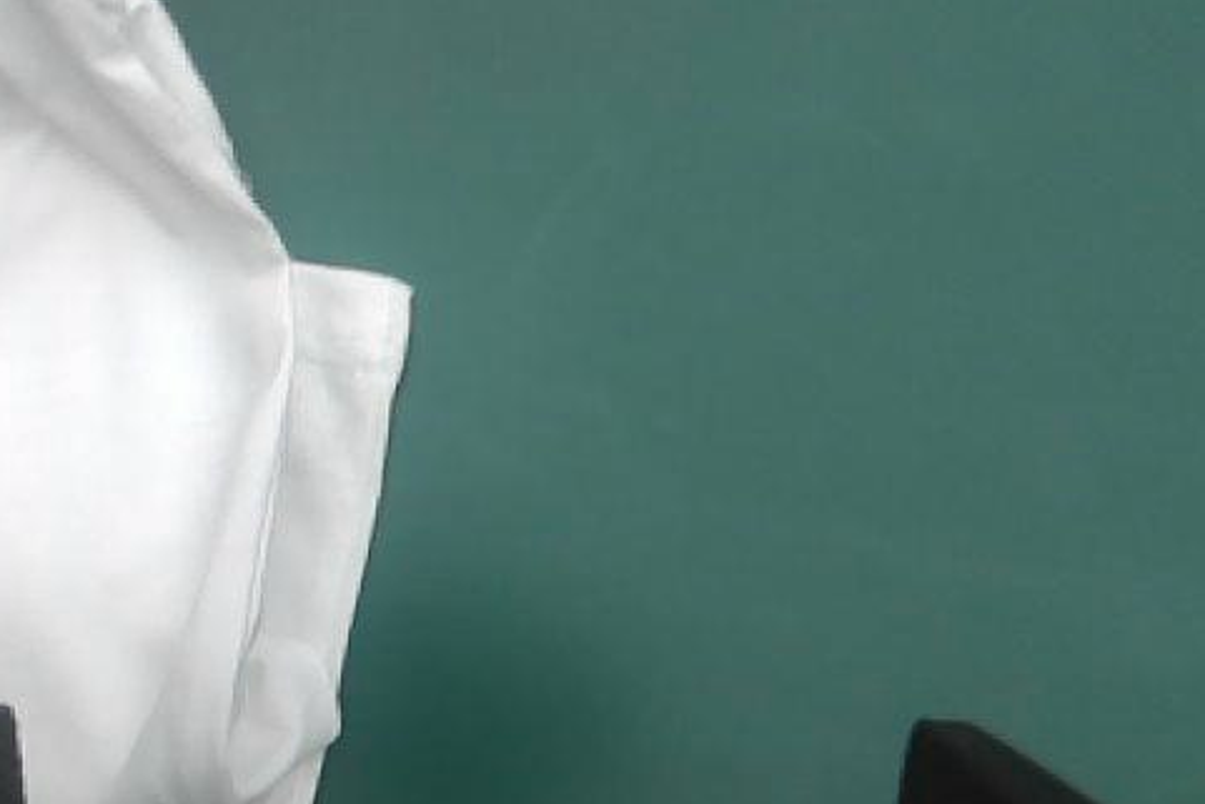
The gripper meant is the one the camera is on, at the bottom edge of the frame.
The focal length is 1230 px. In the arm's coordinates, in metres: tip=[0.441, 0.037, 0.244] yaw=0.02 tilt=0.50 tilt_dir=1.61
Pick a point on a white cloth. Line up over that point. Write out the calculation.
White cloth: at (18, 432)
Spot straight below the gripper: (457, 713)
Error right in the image ≈ -0.096 m
Error up in the image ≈ 0.059 m
Image right, in the arm's axes = (cos(yaw), sin(yaw)) = (cos(0.02), sin(0.02)) = (1.000, 0.020)
Image up, in the arm's axes = (-sin(yaw), cos(yaw)) = (-0.020, 1.000)
Move = error right × image right + error up × image up = -0.096 × (1.000, 0.020) + 0.059 × (-0.020, 1.000) = (-0.097, 0.057) m
New position = tip + move = (0.441, 0.037) + (-0.097, 0.057) = (0.344, 0.094) m
Length of the move = √((-0.097)² + 0.057²) = 0.113 m
Already lined up (within 0.02 m)? 0.113 ≥ 0.02, so no
